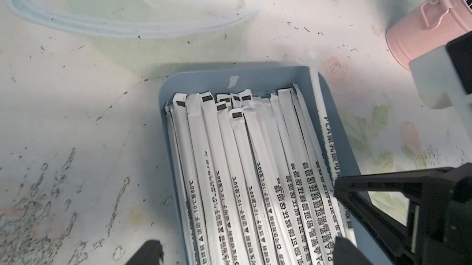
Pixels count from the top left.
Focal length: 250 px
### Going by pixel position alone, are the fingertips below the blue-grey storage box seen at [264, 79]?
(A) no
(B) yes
B

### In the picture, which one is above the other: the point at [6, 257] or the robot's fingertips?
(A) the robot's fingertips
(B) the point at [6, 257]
A

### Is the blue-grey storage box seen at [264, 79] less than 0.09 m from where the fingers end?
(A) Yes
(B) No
B

